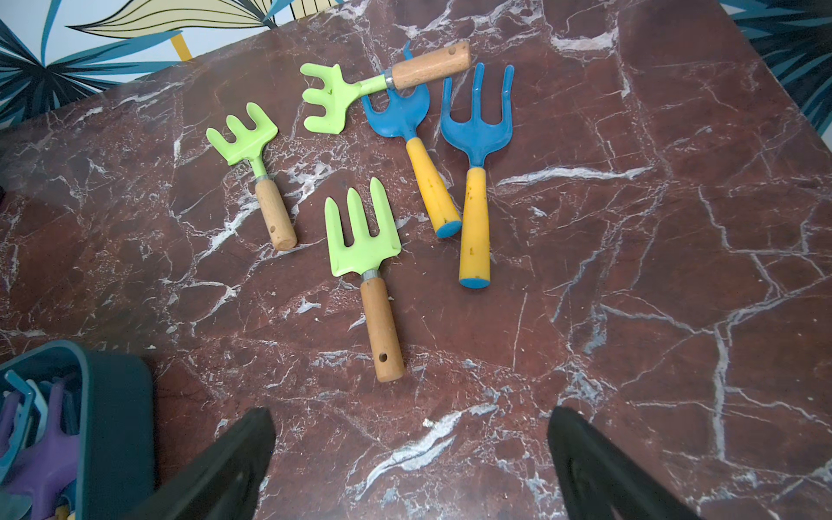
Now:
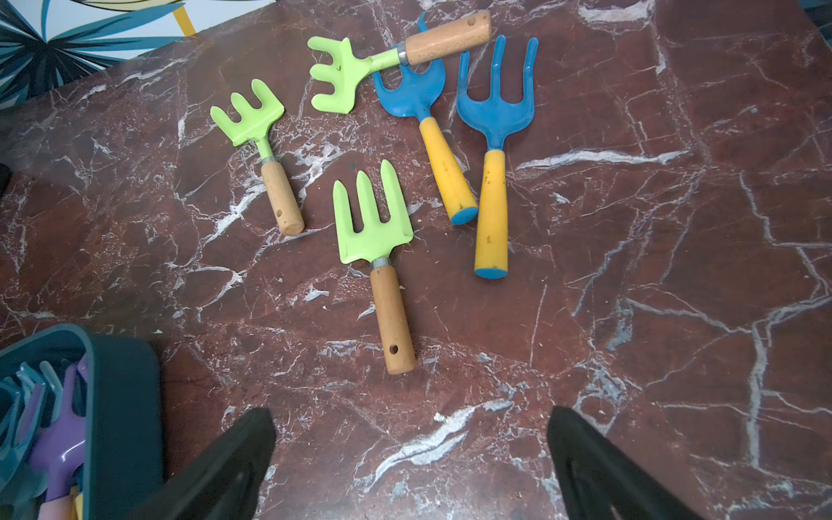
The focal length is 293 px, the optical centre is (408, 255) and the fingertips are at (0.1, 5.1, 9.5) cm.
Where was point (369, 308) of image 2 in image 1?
[360, 319]
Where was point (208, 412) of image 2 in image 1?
[201, 426]
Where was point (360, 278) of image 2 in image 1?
[351, 290]
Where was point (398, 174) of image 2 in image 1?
[386, 190]
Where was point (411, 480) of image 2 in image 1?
[402, 485]
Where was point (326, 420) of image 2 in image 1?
[318, 429]
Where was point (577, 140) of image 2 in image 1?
[552, 158]
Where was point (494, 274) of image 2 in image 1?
[477, 283]
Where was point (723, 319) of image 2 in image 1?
[688, 321]
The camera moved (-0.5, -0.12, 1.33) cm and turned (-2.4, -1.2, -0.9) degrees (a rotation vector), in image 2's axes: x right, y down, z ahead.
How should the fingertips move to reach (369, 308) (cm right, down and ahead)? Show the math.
Same point in image 1: (360, 319)
Lens distortion: small
Corrected for the turn = (360, 319) rotated by (2.4, 1.2, 0.9) degrees = (366, 305)
Parallax in x = 366 - 369 = -3 px, too small to triangulate
Estimated depth: about 26.3 cm
Right of the camera: about -3.5 cm
Down from the camera: about 4.4 cm
Offset = (right, down, depth) - fingertips = (-3.5, 4.4, 26.3) - (0.1, 5.1, 9.5) = (-3.6, -0.7, 16.8) cm
Between the fingers? no
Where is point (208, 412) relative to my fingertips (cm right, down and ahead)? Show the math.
Same point in image 1: (201, 426)
Lens distortion: small
Corrected for the turn = (201, 426) rotated by (2.4, 1.2, 0.9) degrees = (212, 405)
Parallax in y = 405 - 412 = -7 px, too small to triangulate
Estimated depth: about 27.0 cm
Right of the camera: about -18.5 cm
Down from the camera: about 13.6 cm
Offset = (right, down, depth) - fingertips = (-18.5, 13.6, 27.0) - (0.1, 5.1, 9.5) = (-18.6, 8.5, 17.5) cm
Between the fingers? no
